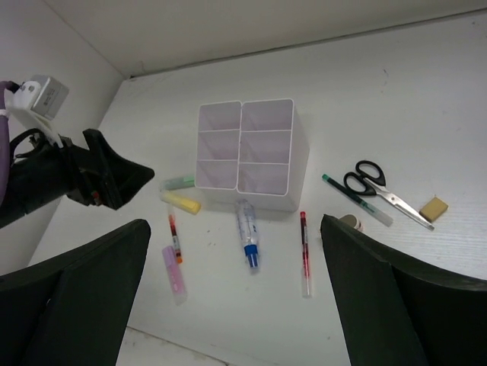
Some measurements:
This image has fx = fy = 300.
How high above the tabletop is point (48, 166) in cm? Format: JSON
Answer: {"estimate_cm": 32.3}
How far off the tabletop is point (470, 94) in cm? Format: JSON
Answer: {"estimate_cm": 0.0}
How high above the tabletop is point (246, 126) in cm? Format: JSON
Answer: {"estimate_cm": 10.5}
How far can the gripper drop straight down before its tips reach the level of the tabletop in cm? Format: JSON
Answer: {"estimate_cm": 36.5}
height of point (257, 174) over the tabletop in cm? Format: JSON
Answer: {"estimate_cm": 5.6}
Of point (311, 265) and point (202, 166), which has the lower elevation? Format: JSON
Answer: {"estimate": "point (311, 265)"}
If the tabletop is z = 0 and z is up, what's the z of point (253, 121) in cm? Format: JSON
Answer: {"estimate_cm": 9.6}
